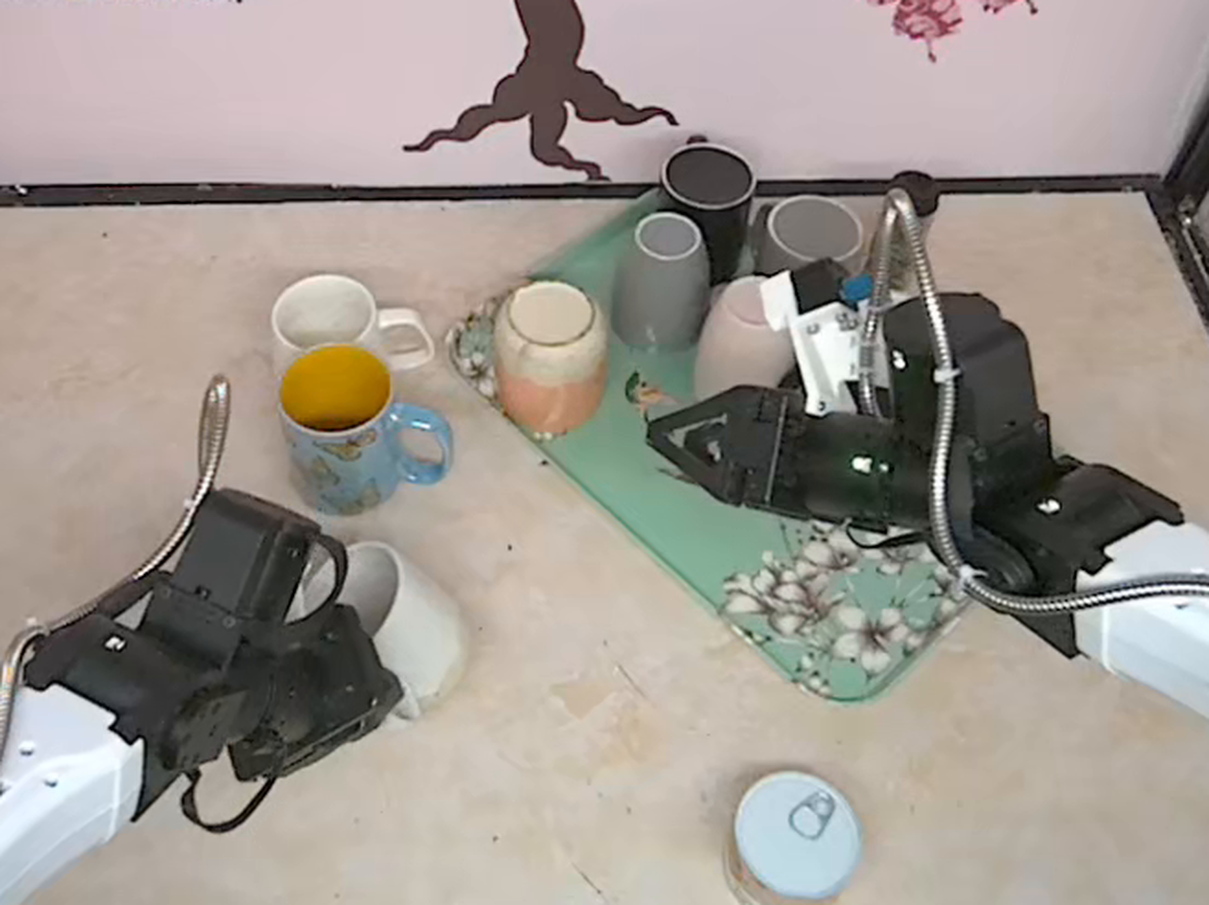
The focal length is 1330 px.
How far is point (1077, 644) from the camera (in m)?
0.605
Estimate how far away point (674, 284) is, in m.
1.067
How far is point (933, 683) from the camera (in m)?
0.932
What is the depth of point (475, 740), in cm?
90.7
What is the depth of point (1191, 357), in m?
1.116
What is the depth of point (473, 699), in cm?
92.4
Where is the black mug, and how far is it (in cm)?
(709, 179), 111.1 cm
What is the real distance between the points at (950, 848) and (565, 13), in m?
0.706
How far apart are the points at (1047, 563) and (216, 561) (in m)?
0.390
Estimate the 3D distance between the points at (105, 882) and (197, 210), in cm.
59.3
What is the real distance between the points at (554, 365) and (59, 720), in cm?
51.6
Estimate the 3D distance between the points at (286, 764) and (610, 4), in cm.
68.7
